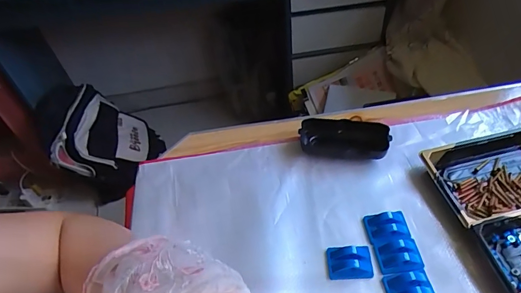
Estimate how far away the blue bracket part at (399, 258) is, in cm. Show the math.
Opposite edges: (377, 259), (420, 254)
Physical size ≈ 4.4 cm
Apparent size = sqrt((420 - 377)^2 + (259 - 254)^2) = 43 px
Focal length ≈ 390 px
Depth = focal length * physical size / apparent size = 390 * 4.4 / 43 = 39.9 cm
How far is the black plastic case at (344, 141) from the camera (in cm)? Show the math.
Opposite edges: (298, 134), (391, 139)
Physical size ≈ 11.7 cm
Apparent size = sqrt((391 - 298)^2 + (139 - 134)^2) = 93 px
Depth = focal length * physical size / apparent size = 390 * 11.7 / 93 = 49.1 cm
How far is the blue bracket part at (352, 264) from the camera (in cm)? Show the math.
Opposite edges: (326, 263), (372, 263)
Physical size ≈ 4.5 cm
Apparent size = 372 - 326 = 46 px
Depth = focal length * physical size / apparent size = 390 * 4.5 / 46 = 38.2 cm
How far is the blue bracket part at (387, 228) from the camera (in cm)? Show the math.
Opposite edges: (366, 231), (406, 223)
Physical size ≈ 4.3 cm
Apparent size = sqrt((406 - 366)^2 + (231 - 223)^2) = 41 px
Depth = focal length * physical size / apparent size = 390 * 4.3 / 41 = 40.9 cm
